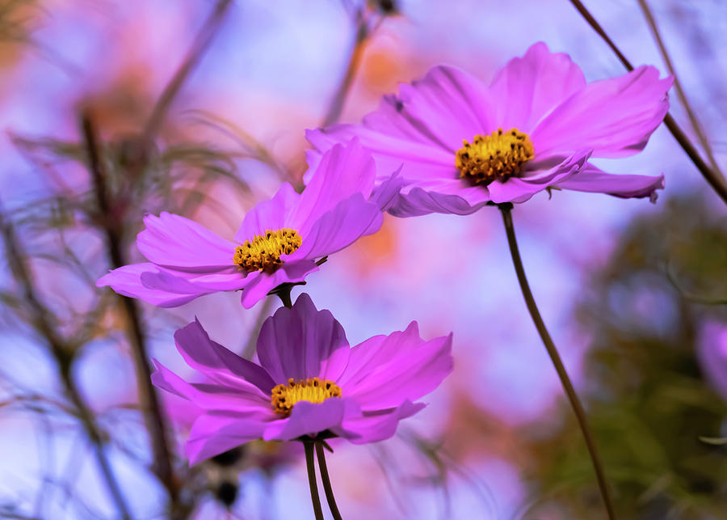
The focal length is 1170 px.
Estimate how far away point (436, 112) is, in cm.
25.0
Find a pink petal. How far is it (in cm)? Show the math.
Location: (388, 150)
Edges: (305, 131), (452, 166)
Size in the image = sqrt((452 - 305)^2 + (166 - 131)^2) = 151 px
True size: about 3.1 cm
Distance from the camera = focal length * true size / size in the image = 1170 * 3.1 / 151 = 24.0 cm
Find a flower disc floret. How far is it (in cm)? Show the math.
Location: (494, 156)
Edges: (456, 167), (531, 145)
Size in the image = sqrt((531 - 456)^2 + (167 - 145)^2) = 78 px
True size: about 1.6 cm
Distance from the camera = focal length * true size / size in the image = 1170 * 1.6 / 78 = 24.0 cm
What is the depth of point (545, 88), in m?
0.25
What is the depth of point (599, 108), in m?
0.24
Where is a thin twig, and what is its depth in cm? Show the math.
Location: (133, 318)
Edges: (85, 117), (172, 502)
Size in the image = sqrt((172 - 85)^2 + (502 - 117)^2) = 395 px
True size: about 10.5 cm
Distance from the camera = focal length * true size / size in the image = 1170 * 10.5 / 395 = 31.1 cm
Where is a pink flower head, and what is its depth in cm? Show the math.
Location: (510, 133)
Edges: (319, 150), (665, 114)
Size in the image = sqrt((665 - 319)^2 + (150 - 114)^2) = 348 px
True size: about 7.2 cm
Distance from the camera = focal length * true size / size in the image = 1170 * 7.2 / 348 = 24.2 cm
